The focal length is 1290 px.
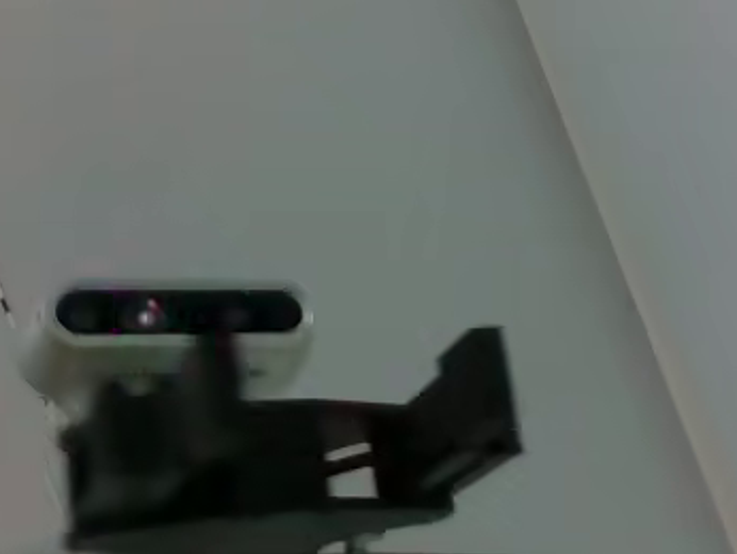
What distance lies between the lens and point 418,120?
0.815 m

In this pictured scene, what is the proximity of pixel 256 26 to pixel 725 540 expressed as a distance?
0.430 m

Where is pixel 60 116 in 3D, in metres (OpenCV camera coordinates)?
(-0.175, -0.091, 0.749)

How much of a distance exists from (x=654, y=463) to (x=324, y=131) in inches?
11.80

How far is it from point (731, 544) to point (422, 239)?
0.895 feet

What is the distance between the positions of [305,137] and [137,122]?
101 millimetres

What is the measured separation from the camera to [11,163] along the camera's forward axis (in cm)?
74.7

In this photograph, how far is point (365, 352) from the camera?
0.794m

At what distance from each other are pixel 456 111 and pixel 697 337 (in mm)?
206

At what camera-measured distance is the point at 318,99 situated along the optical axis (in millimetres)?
800

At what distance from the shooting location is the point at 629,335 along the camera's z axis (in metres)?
0.833

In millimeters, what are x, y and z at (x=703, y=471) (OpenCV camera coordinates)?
(215, 125, 816)

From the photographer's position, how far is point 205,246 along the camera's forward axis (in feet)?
2.544

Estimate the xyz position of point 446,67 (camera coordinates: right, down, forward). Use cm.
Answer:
(4.9, -13.2, 82.2)

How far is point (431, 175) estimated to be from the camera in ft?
2.672

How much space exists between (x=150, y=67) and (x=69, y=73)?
1.80 inches

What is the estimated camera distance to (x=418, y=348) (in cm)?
80.1

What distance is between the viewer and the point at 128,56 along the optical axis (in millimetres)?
755
